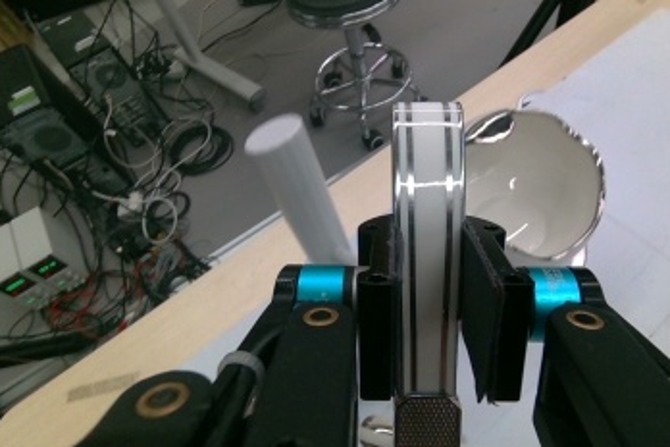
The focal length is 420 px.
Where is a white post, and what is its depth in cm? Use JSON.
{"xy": [297, 182], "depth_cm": 13.8}
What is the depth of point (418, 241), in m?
0.093
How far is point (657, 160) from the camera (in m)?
0.420
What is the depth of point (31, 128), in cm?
112.5
